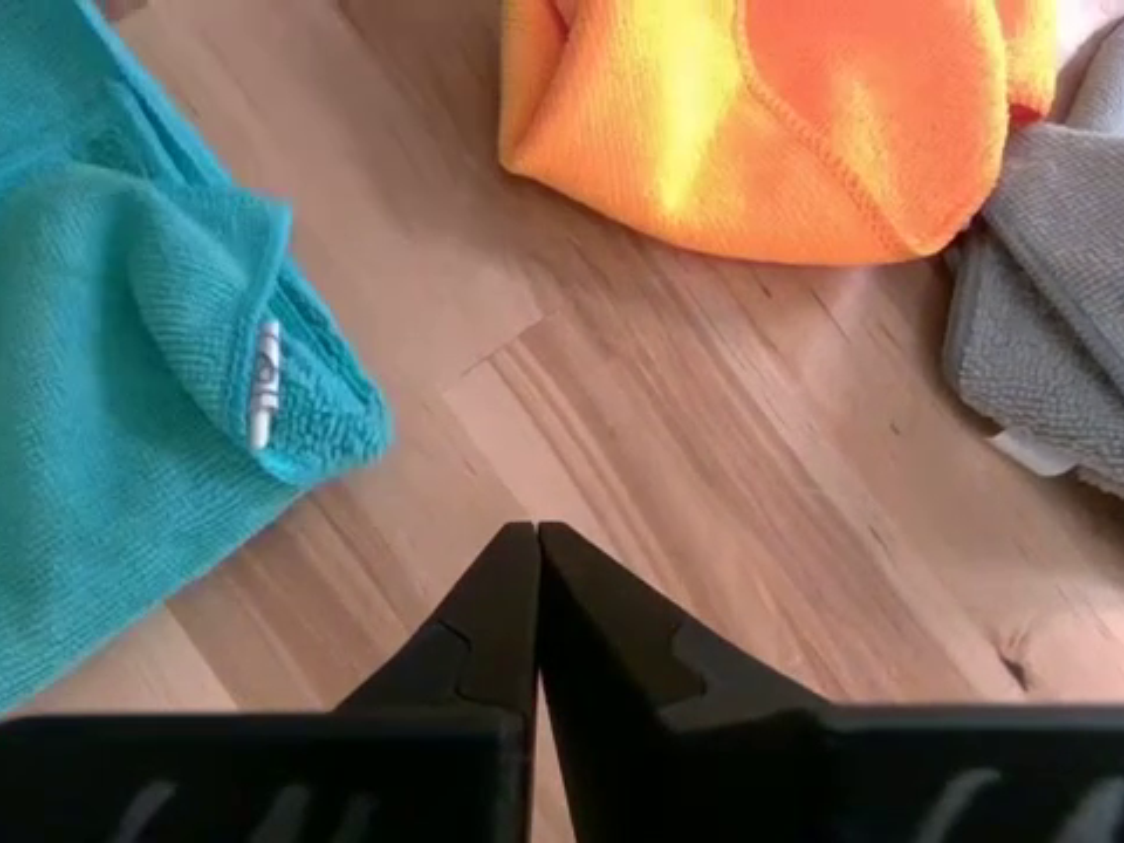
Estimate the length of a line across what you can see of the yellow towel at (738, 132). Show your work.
Physical size ≈ 14.5 cm
Edges: (502, 132), (1005, 132)
Size in pixels = 1005 − 502 = 503 px
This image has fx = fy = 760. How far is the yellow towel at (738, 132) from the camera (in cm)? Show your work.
Depth = focal length × physical size / size in pixels = 760 × 14.5 / 503 = 21.9 cm
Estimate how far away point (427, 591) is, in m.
0.198
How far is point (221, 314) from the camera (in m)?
0.173
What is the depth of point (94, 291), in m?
0.181
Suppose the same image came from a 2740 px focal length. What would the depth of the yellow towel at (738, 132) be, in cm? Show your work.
Depth = focal length × physical size / size in pixels = 2740 × 14.5 / 503 = 79.0 cm
